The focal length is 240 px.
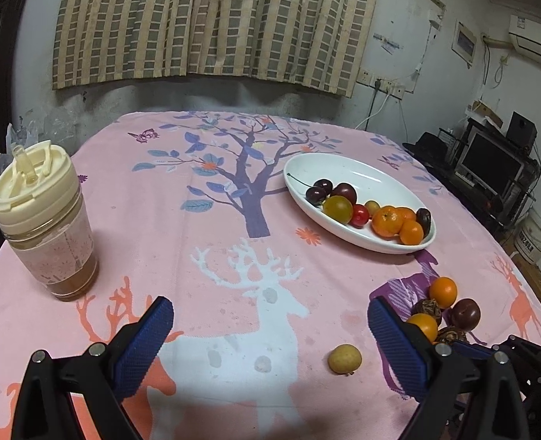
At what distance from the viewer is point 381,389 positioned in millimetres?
145

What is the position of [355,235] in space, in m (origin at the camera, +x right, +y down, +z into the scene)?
(0.092, 0.016, 0.248)

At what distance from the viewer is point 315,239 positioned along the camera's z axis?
11.14 inches

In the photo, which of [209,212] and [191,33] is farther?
[191,33]

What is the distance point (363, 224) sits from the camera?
30.3 cm

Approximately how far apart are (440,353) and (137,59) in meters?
1.102

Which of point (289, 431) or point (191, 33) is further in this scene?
point (191, 33)

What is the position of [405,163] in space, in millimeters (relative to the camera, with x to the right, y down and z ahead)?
(403, -175, 626)

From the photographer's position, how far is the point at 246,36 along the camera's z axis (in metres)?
0.751

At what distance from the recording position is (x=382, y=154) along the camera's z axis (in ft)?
2.117

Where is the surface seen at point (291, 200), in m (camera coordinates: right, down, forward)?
(0.029, -0.028, 0.337)

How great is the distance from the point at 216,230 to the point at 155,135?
1.045 feet

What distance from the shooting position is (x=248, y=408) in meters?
0.126

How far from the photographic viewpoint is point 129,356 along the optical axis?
2.48 inches

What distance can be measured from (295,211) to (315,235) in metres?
0.048

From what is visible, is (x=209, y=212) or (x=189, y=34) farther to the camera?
(x=189, y=34)

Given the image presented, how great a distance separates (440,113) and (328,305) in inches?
65.22

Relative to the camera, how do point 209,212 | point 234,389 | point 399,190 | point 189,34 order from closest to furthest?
point 234,389, point 209,212, point 399,190, point 189,34

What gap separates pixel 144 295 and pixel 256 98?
1.073 meters

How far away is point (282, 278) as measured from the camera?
227mm

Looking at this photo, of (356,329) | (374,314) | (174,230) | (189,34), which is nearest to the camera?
(374,314)

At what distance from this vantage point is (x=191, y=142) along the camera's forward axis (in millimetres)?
435

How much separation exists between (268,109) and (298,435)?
1188 millimetres
